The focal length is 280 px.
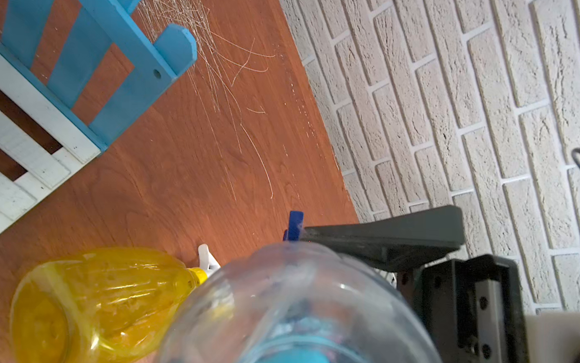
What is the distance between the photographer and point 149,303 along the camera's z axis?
0.678 ft

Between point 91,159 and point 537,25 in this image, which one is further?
point 537,25

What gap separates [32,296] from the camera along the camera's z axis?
0.583ft

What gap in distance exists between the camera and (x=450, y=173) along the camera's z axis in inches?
22.82

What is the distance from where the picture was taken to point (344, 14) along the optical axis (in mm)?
606

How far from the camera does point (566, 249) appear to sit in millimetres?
508

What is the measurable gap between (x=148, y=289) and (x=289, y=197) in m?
0.31

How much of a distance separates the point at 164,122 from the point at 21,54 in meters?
0.13

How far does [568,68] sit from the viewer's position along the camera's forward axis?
1.474ft

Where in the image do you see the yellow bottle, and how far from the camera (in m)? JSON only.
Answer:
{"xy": [90, 316], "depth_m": 0.176}

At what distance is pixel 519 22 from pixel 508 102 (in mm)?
114

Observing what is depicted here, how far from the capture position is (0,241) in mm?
217

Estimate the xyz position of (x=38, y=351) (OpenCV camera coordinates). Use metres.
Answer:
(-0.157, 0.100, 0.174)

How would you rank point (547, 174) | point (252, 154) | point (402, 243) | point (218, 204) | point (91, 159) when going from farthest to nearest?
1. point (547, 174)
2. point (252, 154)
3. point (218, 204)
4. point (91, 159)
5. point (402, 243)

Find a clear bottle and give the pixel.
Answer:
(295, 338)

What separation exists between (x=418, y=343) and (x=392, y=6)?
61.7 cm

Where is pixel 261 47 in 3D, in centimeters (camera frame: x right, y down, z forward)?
(-5.2, -22.8, 54.3)

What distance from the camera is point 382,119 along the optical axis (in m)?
0.62

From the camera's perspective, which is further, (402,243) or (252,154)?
(252,154)
